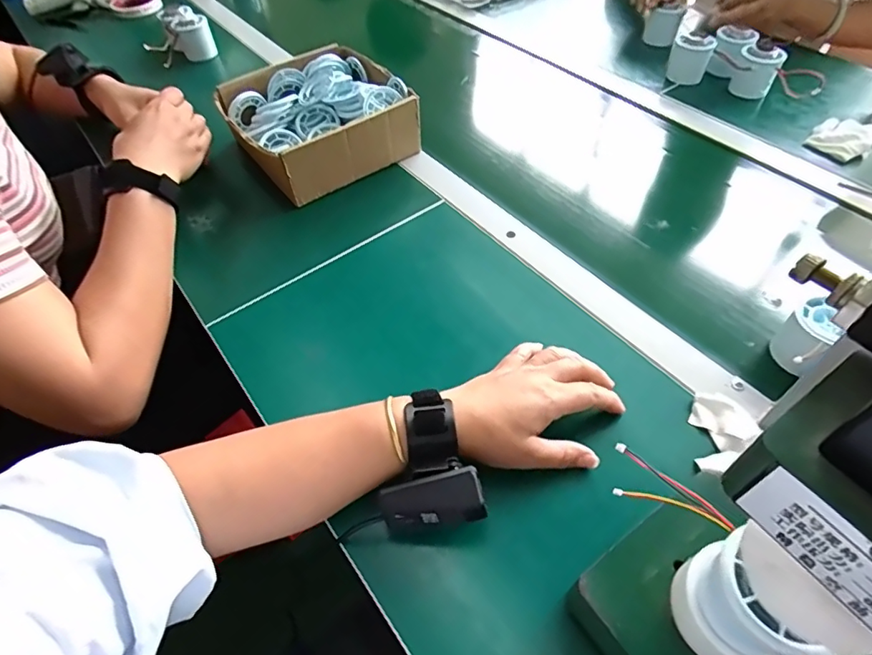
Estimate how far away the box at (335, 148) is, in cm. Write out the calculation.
Edge pixels: (255, 163), (414, 91)
Physical span ≈ 21.5 cm
Span in the image = √((414 − 255)² + (163 − 91)²) = 175 px
Focal length ≈ 510 px
Depth = focal length × physical span ÷ span in the image = 510 × 21.5 ÷ 175 = 62.7 cm
